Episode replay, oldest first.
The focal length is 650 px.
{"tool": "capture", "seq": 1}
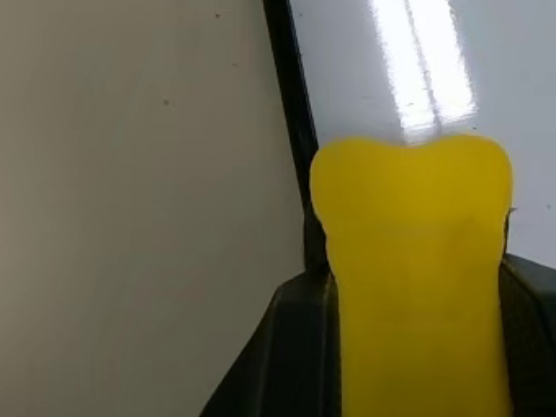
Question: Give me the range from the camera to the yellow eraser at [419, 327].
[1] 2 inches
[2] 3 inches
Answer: [2]

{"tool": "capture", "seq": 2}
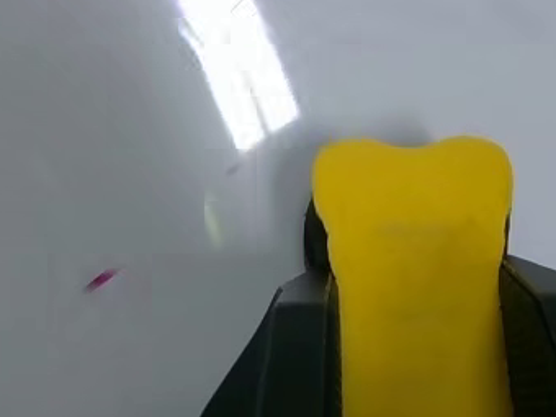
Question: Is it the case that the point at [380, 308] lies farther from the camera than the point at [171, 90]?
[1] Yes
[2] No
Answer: [2]

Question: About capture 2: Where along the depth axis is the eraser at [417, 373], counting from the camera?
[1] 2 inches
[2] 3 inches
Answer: [2]

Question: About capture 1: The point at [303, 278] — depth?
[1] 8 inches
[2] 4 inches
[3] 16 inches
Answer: [2]

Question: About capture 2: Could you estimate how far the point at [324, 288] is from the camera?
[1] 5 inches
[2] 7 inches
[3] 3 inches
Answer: [3]

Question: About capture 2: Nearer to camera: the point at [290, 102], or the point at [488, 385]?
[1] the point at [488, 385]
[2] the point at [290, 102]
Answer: [1]

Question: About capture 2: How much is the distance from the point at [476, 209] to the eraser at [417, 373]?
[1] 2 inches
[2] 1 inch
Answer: [2]

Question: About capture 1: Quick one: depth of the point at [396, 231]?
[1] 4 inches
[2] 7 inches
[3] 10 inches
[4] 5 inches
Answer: [1]

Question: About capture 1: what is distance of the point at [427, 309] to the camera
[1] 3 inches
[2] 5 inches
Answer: [1]

